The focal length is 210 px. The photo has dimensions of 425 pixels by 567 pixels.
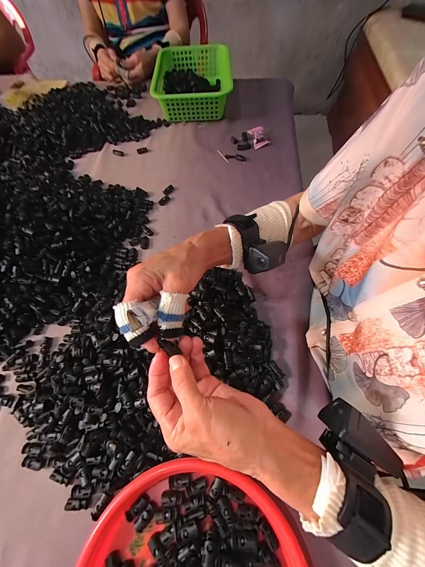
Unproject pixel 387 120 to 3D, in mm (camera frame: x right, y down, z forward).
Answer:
(157, -146, 190)

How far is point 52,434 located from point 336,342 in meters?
0.420

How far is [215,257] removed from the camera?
0.265m

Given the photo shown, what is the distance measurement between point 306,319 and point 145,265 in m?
0.282

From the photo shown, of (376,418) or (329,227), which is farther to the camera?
(329,227)

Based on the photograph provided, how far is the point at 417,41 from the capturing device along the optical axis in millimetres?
902

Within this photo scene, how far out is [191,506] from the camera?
0.860 feet

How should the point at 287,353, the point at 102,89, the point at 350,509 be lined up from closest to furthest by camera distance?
the point at 350,509 < the point at 287,353 < the point at 102,89

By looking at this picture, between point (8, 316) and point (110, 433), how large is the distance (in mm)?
263

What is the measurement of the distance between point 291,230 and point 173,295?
0.217 m

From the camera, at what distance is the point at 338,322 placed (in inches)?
12.28

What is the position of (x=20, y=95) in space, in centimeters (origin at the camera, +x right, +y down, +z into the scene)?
(-61.3, -60.2, 67.9)

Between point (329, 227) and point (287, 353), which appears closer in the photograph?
point (329, 227)

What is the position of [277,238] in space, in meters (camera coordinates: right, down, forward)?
(0.096, -0.066, 0.314)

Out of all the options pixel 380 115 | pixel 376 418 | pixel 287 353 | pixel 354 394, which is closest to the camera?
pixel 380 115

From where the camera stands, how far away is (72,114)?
22.72 inches

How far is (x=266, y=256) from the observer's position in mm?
248

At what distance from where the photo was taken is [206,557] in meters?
0.235

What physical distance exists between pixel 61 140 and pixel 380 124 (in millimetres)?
720

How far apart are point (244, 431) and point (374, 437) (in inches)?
5.21

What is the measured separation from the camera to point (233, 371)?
30.9cm

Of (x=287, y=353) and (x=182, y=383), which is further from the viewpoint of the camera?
(x=287, y=353)

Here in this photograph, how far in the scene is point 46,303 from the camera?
14.55 inches
